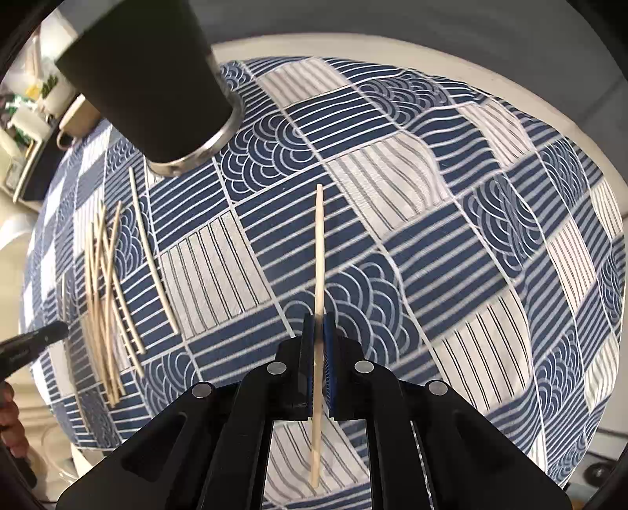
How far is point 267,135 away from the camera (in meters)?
0.189

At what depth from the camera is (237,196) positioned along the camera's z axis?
0.178 metres

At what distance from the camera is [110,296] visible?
6.79 inches

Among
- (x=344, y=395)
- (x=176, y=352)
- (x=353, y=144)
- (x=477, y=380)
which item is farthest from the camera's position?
(x=353, y=144)

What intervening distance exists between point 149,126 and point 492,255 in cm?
28.7

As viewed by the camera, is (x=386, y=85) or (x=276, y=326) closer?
(x=276, y=326)

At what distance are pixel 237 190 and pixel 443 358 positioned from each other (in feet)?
0.637

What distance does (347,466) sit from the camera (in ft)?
0.403

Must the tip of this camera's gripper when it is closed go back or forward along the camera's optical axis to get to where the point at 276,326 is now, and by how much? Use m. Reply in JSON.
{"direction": "forward", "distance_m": 0.023}

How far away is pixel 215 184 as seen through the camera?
0.183 metres

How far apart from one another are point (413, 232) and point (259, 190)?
4.61 inches

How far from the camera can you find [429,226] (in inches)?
6.11

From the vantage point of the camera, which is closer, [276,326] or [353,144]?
[276,326]

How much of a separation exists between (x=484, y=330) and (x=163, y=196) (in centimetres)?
28.7

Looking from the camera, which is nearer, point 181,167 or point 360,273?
point 360,273

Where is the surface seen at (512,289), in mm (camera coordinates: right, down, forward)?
(150, 22, 137)

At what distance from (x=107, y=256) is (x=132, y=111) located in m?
0.147

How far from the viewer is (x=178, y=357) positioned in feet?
0.503

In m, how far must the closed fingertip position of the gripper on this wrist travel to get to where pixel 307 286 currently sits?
0.033

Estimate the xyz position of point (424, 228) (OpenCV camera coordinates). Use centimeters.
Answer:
(7.7, -2.2, 15.5)

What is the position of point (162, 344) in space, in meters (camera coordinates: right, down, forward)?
(-0.120, 0.067, 0.157)

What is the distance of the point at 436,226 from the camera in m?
0.154

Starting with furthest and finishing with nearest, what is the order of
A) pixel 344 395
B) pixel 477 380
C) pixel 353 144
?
pixel 353 144, pixel 477 380, pixel 344 395

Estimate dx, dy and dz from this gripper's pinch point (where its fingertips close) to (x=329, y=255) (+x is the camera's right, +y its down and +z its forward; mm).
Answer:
(10, -39, 29)

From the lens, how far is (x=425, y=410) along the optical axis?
2.16 inches

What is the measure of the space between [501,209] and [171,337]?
0.283 m

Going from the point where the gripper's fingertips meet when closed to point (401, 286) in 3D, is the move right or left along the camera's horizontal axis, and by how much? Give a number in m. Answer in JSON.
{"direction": "right", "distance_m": 0.055}
